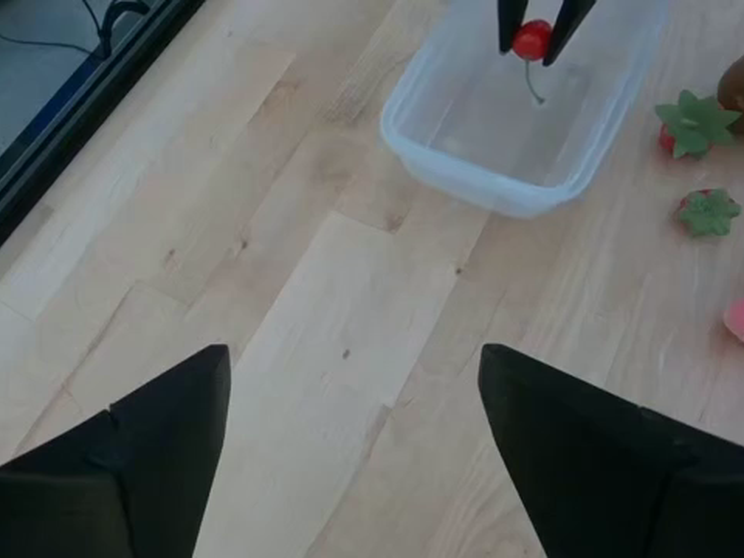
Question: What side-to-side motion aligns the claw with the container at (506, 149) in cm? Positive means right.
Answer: 11.8

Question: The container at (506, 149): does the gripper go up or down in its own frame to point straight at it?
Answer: up

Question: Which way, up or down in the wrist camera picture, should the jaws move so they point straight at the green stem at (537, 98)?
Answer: up

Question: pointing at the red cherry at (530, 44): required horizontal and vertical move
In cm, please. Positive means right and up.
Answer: 12.9, 9.1

